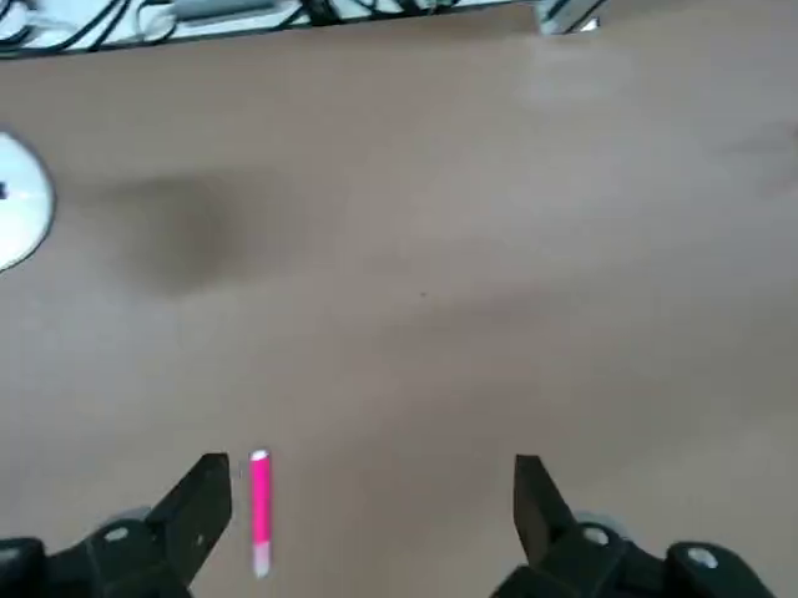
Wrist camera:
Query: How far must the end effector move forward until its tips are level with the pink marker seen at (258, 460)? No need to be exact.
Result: Around 0.33 m forward.
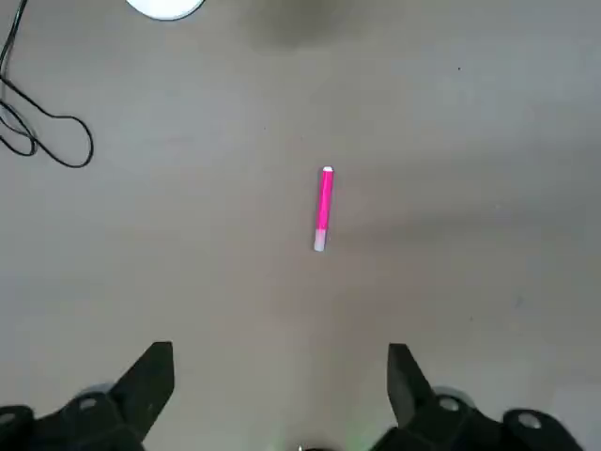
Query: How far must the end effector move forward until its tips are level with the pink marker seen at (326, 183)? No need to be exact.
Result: Around 0.41 m forward.
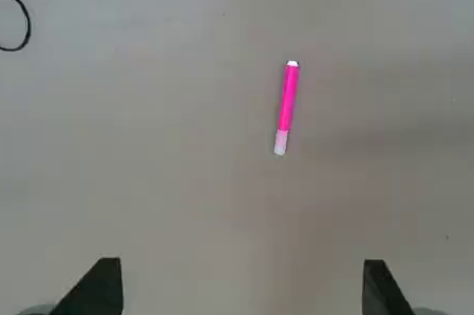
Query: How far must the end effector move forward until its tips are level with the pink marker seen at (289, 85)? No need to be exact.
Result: Around 0.41 m forward.
